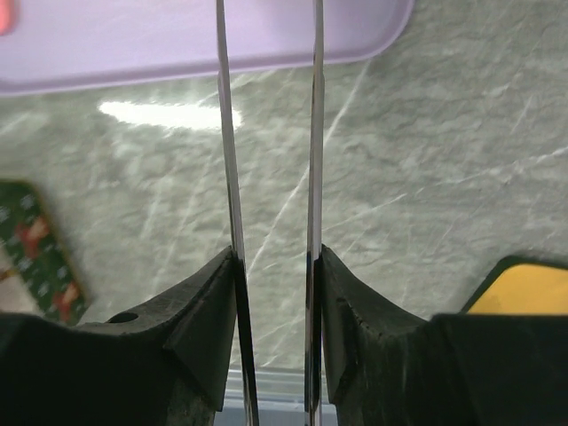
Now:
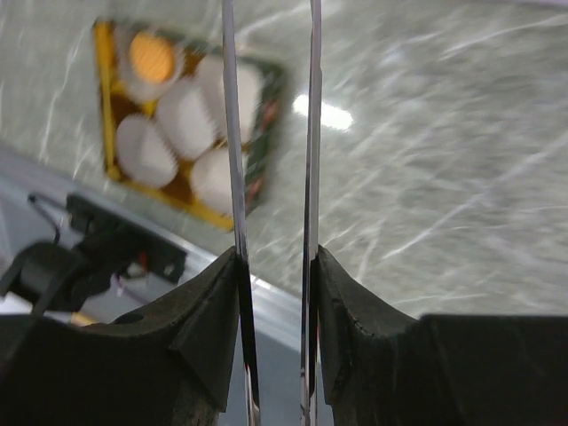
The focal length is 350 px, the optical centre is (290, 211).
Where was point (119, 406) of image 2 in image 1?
on the gripper
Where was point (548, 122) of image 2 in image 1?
[285, 163]
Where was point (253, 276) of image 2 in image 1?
hidden
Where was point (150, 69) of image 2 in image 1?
out of view
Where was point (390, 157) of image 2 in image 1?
[176, 229]
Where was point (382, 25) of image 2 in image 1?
[95, 122]
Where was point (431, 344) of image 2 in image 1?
on the gripper
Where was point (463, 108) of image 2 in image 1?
[211, 172]
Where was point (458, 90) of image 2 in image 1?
[197, 159]
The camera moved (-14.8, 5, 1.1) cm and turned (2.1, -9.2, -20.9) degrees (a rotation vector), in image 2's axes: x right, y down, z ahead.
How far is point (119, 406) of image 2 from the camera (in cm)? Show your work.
In image 1: it moves with the camera, so can't triangulate
Estimated depth ≈ 5.1 cm
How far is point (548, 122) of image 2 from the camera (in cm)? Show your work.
In image 1: (285, 163)
Lens distortion: small
Corrected for the turn = (285, 163) rotated by (-2.1, 9.2, 20.9) degrees = (356, 187)
Shift in x = 356 - 548 = -192 px
Pixels from centre = 356 - 290 = 66 px
Depth = (focal length * move right - pixels from centre * move ahead) / shift = (350 * (-14.8) - 66 * 1.1) / (-192) = (-5180 - 72.6) / (-192) = -5252.6 / (-192) = 27.4 cm
